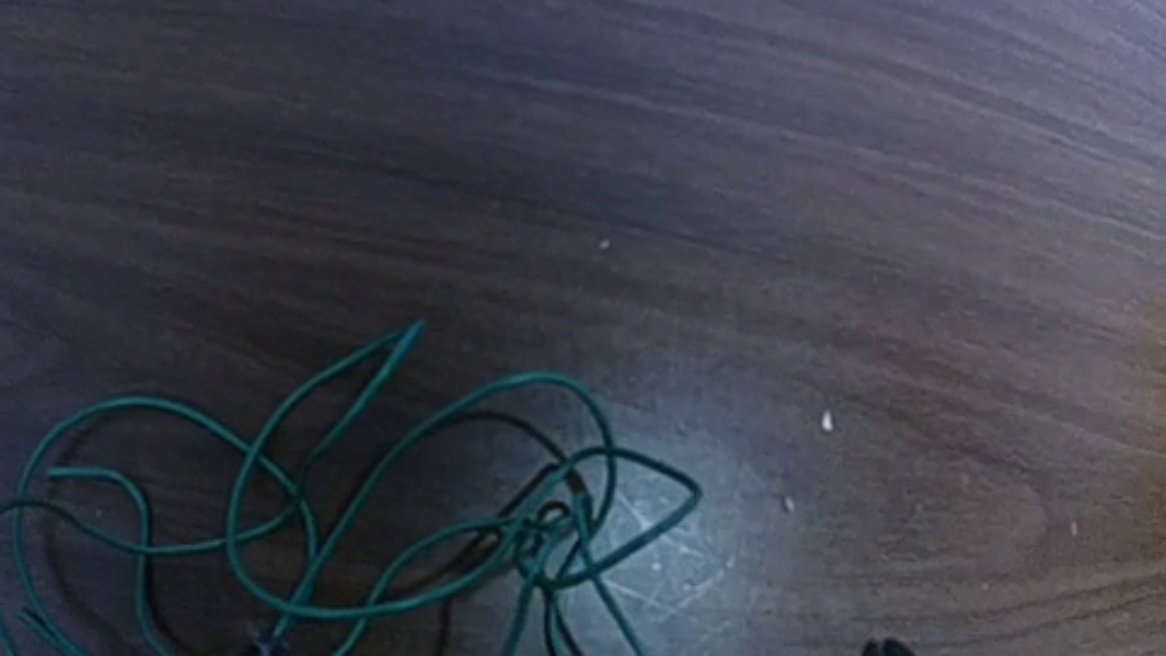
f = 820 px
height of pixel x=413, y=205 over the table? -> roughly 0.0 cm
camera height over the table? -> roughly 17.8 cm
